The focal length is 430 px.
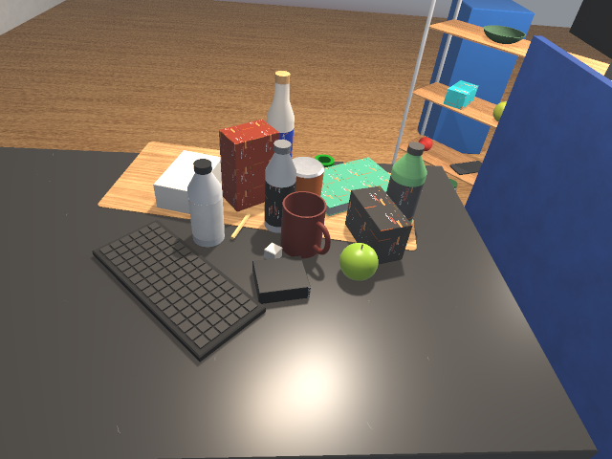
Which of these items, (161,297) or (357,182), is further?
(357,182)

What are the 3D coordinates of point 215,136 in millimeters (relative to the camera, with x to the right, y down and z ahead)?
(-506, -522, 2398)

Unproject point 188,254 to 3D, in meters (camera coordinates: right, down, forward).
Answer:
(-0.206, 0.045, 0.752)

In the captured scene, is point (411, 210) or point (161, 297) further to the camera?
point (411, 210)

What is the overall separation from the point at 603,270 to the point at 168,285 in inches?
28.01

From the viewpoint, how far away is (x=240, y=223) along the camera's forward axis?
0.840 metres

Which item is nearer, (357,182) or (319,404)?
(319,404)

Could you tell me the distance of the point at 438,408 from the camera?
0.589 m

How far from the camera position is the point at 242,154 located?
800 millimetres

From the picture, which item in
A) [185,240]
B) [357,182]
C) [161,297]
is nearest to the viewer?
[161,297]

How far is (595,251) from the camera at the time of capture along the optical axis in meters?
0.719

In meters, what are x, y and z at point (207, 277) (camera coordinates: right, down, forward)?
(-0.165, 0.081, 0.719)

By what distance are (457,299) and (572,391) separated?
26.8 centimetres

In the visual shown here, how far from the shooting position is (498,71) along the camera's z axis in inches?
85.41

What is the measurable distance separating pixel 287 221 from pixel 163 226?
244mm

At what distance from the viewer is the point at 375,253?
74.1 centimetres

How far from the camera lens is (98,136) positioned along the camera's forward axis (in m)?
2.294

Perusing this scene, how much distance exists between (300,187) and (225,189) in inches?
6.77

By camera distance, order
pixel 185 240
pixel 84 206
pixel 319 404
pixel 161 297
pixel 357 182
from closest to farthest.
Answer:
pixel 319 404 → pixel 161 297 → pixel 185 240 → pixel 84 206 → pixel 357 182

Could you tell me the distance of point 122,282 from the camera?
0.701 metres

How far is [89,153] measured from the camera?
1004 mm

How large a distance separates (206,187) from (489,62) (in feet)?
6.369

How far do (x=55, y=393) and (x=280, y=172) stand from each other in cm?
46.6
